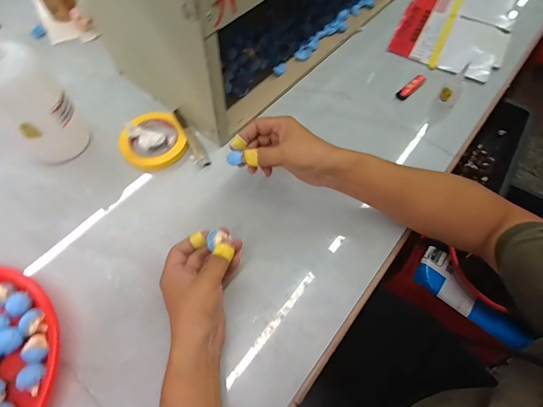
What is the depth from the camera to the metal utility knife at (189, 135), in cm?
56.4
